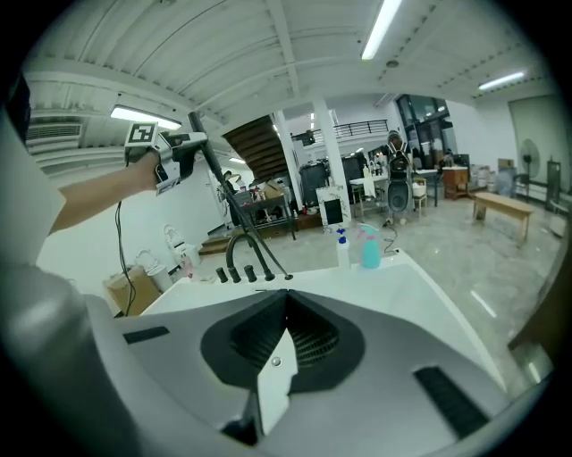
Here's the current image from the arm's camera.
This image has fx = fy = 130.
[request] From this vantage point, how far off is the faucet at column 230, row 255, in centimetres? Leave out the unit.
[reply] 44
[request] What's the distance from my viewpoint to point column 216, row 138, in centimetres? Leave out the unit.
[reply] 269
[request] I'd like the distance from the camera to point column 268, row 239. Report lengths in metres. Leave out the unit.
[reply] 2.86
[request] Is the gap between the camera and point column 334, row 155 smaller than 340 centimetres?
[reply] Yep
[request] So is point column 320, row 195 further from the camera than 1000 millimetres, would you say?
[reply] Yep
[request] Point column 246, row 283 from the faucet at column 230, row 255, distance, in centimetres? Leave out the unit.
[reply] 30
